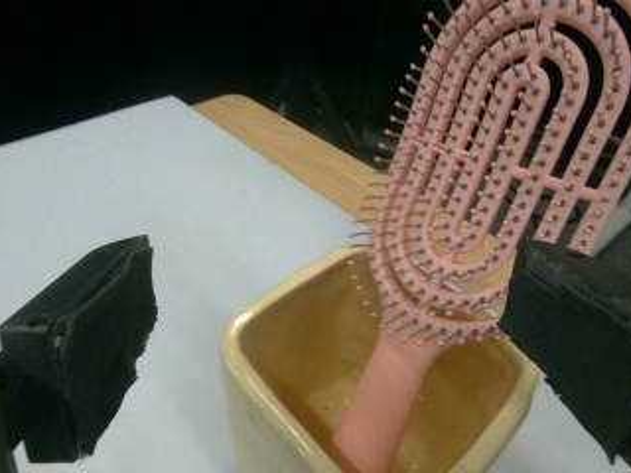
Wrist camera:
Operator: Depth of the surface at [371, 430] from the viewer? Reply in plain English.
Robot: Depth: 156 millimetres.
Operator: Depth of the surface at [42, 432] from the viewer? Reply in plain English.
Robot: Depth: 61 millimetres.
Operator: Depth of the surface at [215, 355] from the viewer? Reply in plain English.
Robot: Depth: 258 millimetres.
Operator: Depth of the surface at [277, 300] from the viewer? Reply in plain English.
Robot: Depth: 153 millimetres.
Operator: Depth of the surface at [527, 345] from the viewer? Reply in plain English.
Robot: Depth: 89 millimetres.
Operator: Depth of the surface at [164, 369] from the viewer? Reply in plain English.
Robot: Depth: 248 millimetres.
